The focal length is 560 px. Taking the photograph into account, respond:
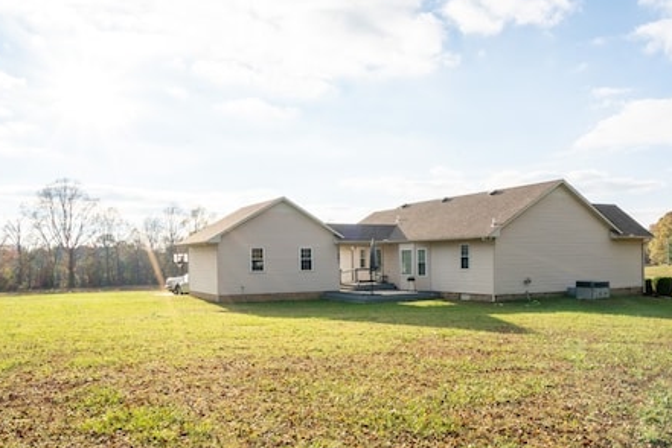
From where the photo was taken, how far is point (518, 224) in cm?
2296

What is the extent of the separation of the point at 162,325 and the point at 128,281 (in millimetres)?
43438

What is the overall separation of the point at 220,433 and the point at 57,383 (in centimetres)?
428

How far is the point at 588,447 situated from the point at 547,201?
63.6 ft

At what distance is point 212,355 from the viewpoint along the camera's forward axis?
1183 cm

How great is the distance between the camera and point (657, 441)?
582cm

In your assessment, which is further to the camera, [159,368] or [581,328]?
[581,328]

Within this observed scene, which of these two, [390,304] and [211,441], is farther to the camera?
[390,304]

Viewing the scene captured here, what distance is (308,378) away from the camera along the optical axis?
928cm

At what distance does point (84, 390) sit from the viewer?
895cm

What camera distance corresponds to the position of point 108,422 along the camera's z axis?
7.21 metres

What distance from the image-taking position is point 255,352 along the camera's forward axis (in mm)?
11995

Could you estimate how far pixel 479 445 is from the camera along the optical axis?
5.88m

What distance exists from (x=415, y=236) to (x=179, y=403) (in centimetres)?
1965

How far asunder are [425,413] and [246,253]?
19424mm

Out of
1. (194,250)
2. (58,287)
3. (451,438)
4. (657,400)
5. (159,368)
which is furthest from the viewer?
(58,287)

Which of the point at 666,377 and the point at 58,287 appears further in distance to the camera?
the point at 58,287

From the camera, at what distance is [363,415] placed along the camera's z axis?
7101 mm

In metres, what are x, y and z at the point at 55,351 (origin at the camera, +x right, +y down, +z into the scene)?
(-6.00, 2.77, 12.72)

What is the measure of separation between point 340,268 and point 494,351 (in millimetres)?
18871

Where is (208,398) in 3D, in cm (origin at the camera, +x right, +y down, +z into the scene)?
(-183, 253, 827)

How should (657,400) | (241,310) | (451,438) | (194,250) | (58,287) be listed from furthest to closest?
(58,287) → (194,250) → (241,310) → (657,400) → (451,438)

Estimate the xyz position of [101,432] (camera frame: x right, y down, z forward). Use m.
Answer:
(-2.76, 2.47, 6.88)
